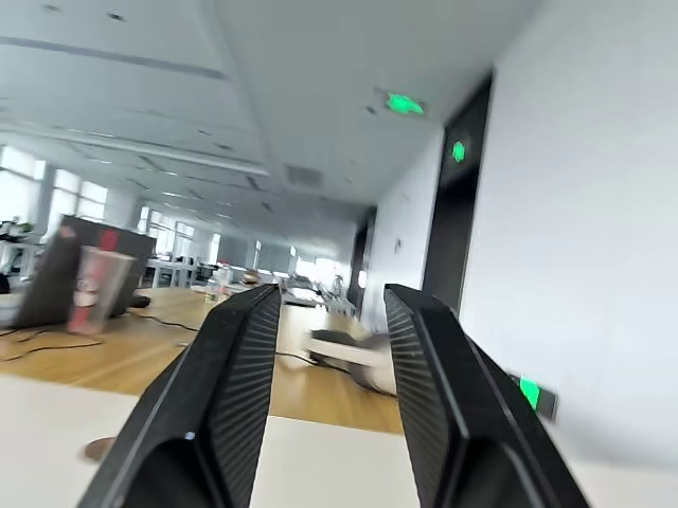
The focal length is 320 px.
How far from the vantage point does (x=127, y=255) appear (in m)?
0.744

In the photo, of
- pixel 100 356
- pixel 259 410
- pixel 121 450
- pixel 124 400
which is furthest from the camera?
pixel 100 356

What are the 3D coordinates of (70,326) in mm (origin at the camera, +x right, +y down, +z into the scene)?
(-531, 105, 644)

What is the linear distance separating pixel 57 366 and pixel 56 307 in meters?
0.265

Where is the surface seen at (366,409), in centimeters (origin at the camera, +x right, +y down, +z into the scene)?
(4.7, 21.2, 50.5)

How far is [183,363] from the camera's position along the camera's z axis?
63mm

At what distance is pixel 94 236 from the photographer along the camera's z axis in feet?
2.184

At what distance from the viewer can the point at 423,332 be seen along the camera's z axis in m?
0.067

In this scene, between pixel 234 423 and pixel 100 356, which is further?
pixel 100 356

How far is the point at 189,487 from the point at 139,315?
988 mm

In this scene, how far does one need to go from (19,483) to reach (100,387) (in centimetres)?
21.0

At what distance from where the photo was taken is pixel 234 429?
63mm

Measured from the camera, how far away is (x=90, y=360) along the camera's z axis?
20.26 inches

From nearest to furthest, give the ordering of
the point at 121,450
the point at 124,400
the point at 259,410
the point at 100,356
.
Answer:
the point at 121,450
the point at 259,410
the point at 124,400
the point at 100,356

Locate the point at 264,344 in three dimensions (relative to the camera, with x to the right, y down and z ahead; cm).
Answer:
(-1.7, 1.7, 7.7)

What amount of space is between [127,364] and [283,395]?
0.258m

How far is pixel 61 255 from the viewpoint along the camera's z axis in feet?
2.028

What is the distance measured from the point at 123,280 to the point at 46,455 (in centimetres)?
57.7

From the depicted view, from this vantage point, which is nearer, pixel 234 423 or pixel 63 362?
pixel 234 423

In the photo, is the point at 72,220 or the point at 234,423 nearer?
the point at 234,423

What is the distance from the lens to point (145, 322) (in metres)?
0.840

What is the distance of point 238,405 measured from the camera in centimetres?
6.4

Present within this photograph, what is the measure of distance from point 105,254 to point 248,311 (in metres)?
0.749
